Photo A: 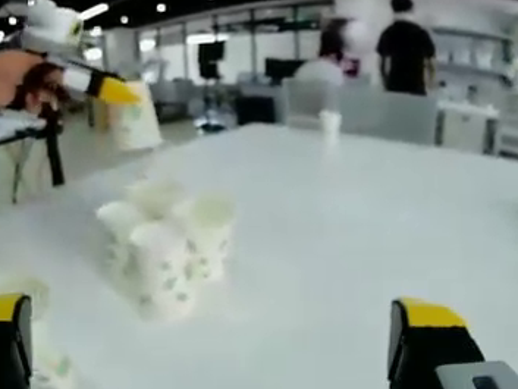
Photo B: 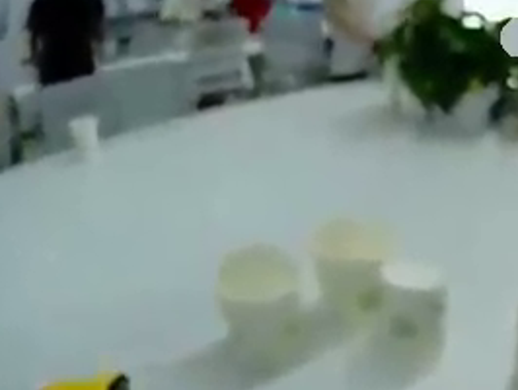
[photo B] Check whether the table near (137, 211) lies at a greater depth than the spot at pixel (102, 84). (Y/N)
N
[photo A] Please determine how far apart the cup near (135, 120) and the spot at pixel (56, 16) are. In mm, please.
173
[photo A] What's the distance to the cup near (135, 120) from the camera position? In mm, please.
357
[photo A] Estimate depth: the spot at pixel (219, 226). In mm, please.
304
